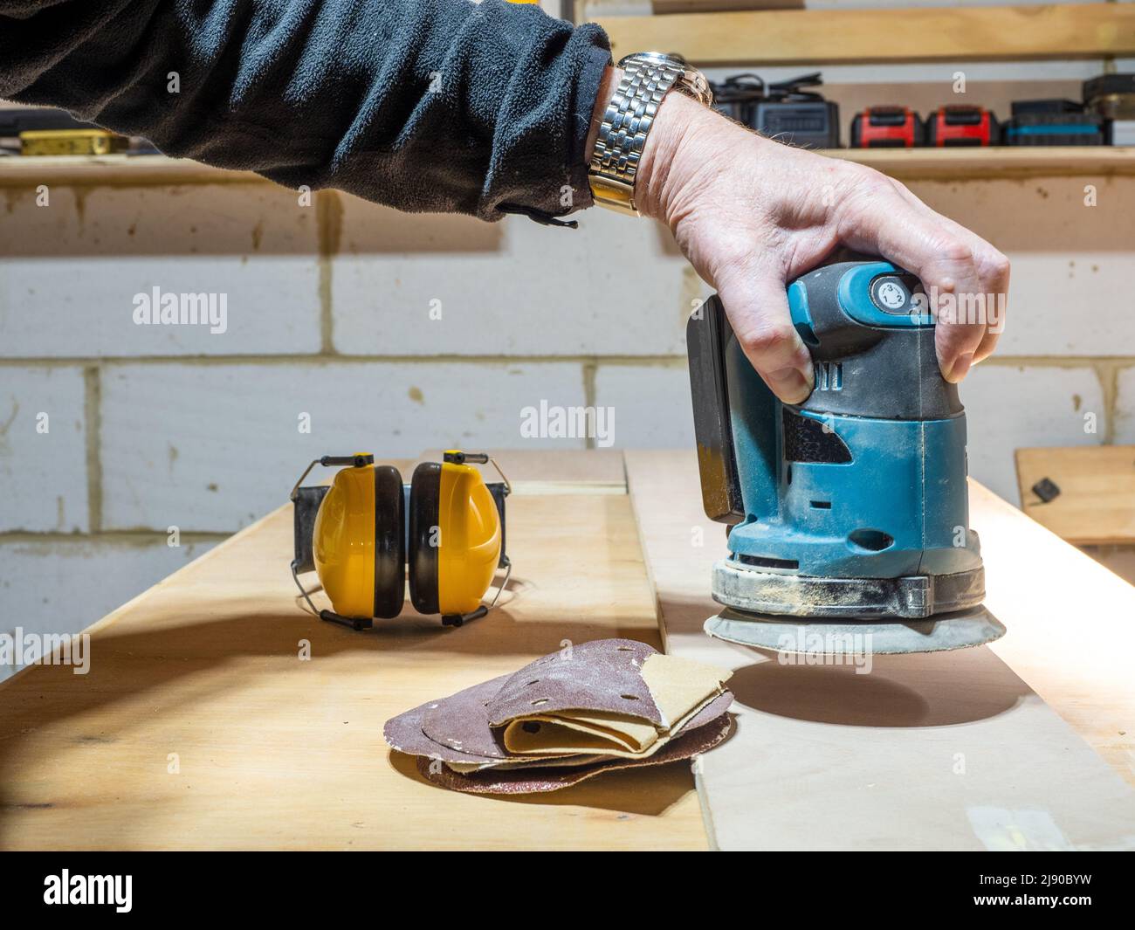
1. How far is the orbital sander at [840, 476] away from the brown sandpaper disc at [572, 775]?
roughly 0.171 meters
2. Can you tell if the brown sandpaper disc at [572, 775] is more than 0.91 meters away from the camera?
no
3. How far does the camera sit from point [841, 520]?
roughly 0.680 meters
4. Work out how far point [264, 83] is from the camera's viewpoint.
roughly 0.756 meters
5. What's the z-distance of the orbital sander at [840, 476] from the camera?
roughly 0.680 meters
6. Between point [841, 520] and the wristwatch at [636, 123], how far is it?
roughly 0.212 meters
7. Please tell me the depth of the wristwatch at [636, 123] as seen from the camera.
roughly 0.749 meters
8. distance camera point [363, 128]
roughly 0.759 meters
